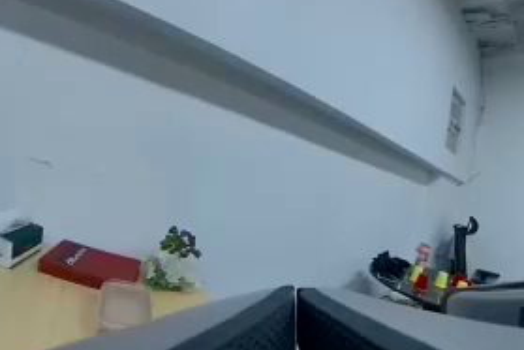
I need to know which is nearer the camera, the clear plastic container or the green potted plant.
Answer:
clear plastic container
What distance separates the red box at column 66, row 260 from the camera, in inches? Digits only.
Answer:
23.2
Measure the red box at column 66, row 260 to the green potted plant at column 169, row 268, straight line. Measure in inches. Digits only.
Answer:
10.9
